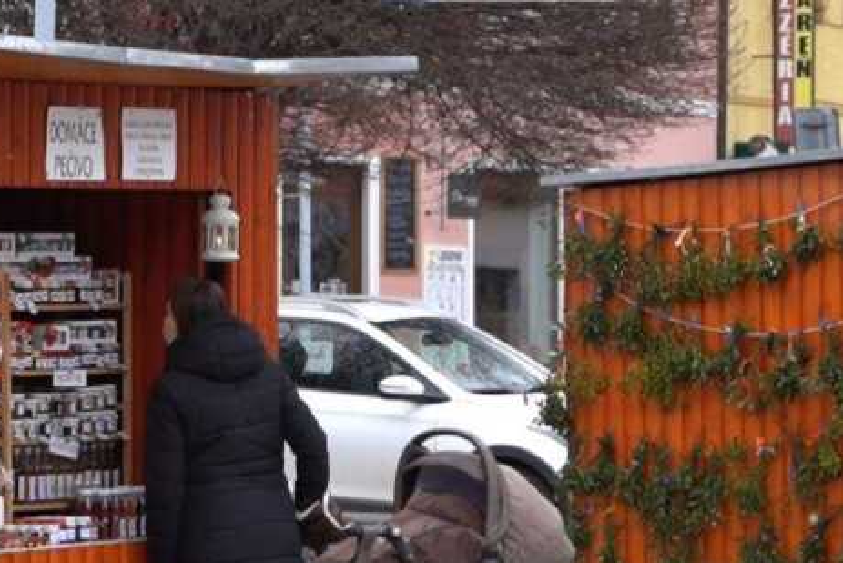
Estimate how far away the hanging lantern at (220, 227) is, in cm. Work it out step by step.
Endpoints: (221, 192), (220, 263)
Actual size: about 23.2 cm
Apparent size = sqrt((221 - 220)^2 + (263 - 192)^2) = 71 px
Focal length: about 3910 px
Depth = focal length * actual size / apparent size = 3910 * 23.2 / 71 = 1277.6 cm
